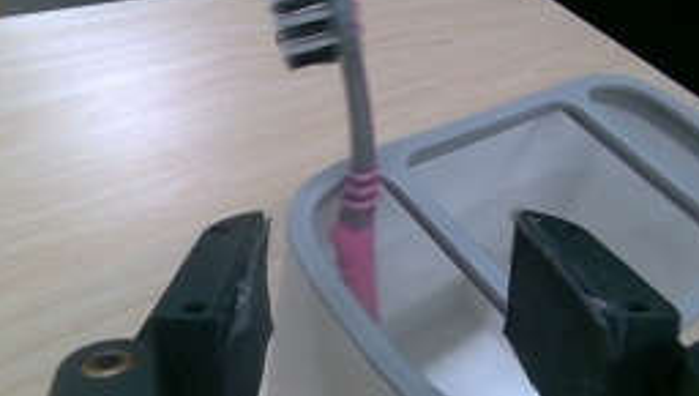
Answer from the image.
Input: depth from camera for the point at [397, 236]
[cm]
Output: That's 16.4 centimeters.
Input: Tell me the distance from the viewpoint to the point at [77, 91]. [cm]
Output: It's roughly 31.6 centimeters from the lens.
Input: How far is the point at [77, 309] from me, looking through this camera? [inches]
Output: Its depth is about 8.9 inches.
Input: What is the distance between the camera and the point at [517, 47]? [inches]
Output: Its depth is about 17.7 inches.
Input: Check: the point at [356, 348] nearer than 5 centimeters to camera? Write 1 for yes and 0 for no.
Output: 0
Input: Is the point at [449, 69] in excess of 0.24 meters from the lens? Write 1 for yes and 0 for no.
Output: 1
